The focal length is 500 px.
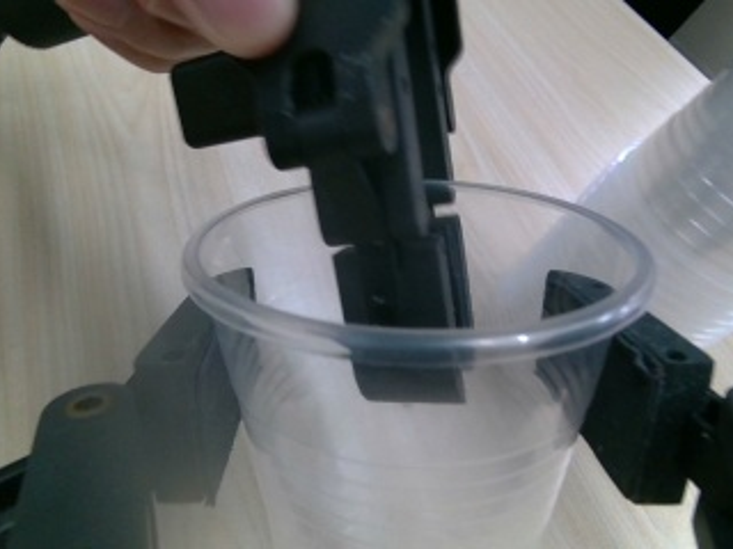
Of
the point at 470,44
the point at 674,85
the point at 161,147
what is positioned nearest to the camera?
the point at 161,147

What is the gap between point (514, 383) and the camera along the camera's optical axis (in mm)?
68

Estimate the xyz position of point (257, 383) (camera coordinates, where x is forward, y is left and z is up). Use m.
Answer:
(0.074, 0.016, -0.016)

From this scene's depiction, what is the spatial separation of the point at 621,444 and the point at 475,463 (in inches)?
1.04

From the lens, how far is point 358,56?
73 millimetres

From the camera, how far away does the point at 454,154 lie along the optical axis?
304 millimetres

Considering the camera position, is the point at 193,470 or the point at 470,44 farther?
the point at 470,44

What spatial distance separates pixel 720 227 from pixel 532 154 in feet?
0.643

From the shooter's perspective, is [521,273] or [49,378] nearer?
[521,273]

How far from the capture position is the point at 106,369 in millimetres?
175

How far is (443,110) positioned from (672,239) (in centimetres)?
8.1

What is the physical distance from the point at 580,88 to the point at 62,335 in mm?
404

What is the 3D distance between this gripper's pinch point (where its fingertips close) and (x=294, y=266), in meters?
0.029

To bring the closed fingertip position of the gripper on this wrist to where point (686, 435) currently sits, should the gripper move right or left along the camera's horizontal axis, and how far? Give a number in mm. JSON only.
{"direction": "right", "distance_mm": 41}

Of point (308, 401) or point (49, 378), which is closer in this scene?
point (308, 401)

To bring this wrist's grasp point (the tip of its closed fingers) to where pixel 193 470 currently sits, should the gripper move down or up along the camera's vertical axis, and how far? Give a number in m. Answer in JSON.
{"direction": "down", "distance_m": 0.023}

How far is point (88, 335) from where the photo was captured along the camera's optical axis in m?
0.181

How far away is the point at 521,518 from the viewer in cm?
8.3

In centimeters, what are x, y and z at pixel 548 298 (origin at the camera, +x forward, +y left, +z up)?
(11.0, -4.0, -0.5)

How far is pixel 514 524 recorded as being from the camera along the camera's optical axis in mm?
83

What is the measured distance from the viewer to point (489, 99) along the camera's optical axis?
355 mm

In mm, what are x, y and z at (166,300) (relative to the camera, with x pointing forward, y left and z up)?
(197, 80, -11)

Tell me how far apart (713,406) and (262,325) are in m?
0.067

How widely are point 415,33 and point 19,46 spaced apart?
0.816ft

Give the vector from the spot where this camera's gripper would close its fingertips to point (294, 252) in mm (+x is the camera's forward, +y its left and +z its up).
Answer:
(12, 25, 12)

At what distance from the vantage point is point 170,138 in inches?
9.79

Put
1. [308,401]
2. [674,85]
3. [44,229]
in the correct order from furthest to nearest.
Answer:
[674,85] → [44,229] → [308,401]
